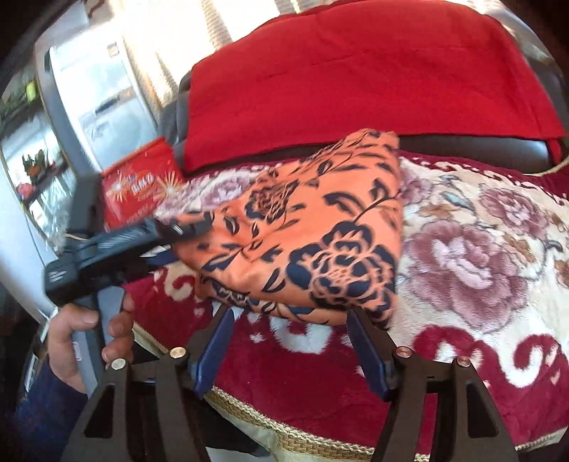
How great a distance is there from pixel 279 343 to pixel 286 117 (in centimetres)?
54.8

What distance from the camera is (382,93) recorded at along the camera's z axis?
1.227ft

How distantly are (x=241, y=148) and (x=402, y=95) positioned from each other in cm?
47.3

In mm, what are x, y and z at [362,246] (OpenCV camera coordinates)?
(50, -3, 139)

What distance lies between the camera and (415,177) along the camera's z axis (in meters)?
0.299

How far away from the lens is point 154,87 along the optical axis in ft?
2.683

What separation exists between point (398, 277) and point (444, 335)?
0.072 metres

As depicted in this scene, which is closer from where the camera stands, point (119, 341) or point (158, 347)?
point (119, 341)

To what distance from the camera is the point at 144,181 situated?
530 mm

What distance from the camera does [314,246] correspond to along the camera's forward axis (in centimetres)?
14.8

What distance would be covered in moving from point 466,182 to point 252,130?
557mm

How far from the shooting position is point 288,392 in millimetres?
147

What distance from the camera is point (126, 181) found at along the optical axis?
19.03 inches

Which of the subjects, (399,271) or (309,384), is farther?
(399,271)

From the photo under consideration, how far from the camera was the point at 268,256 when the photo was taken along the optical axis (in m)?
0.157

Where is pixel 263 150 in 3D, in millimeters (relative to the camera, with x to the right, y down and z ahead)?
(-67, -283, 570)

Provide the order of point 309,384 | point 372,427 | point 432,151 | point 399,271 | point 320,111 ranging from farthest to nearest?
point 320,111, point 432,151, point 399,271, point 309,384, point 372,427
